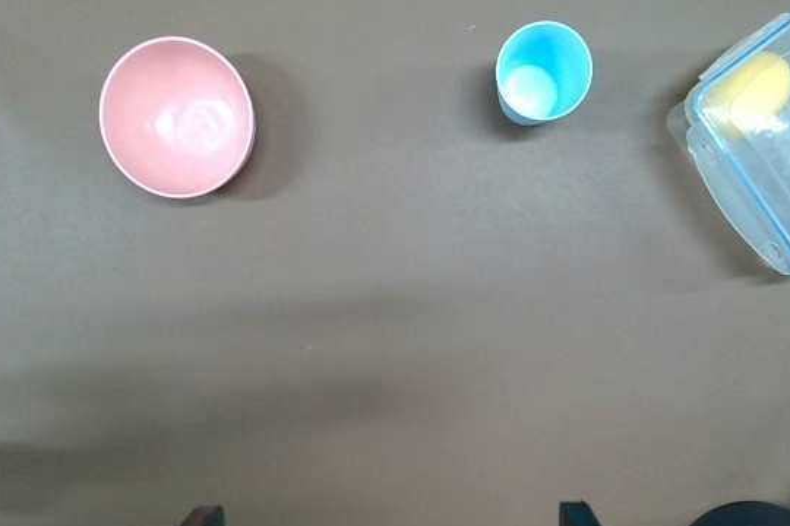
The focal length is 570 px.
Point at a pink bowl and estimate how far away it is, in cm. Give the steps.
Pixel: (176, 108)
Endpoints: (108, 151), (243, 84)
Apparent size = √((243 − 108)² + (151 − 84)²) = 151 px
Real size ≈ 13.2 cm
Depth = focal length × real size / apparent size = 570 × 13.2 / 151 = 49.8 cm
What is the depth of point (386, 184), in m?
0.538
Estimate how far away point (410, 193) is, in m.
0.538
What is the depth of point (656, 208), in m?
0.536
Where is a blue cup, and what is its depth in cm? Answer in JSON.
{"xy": [543, 62], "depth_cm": 50.5}
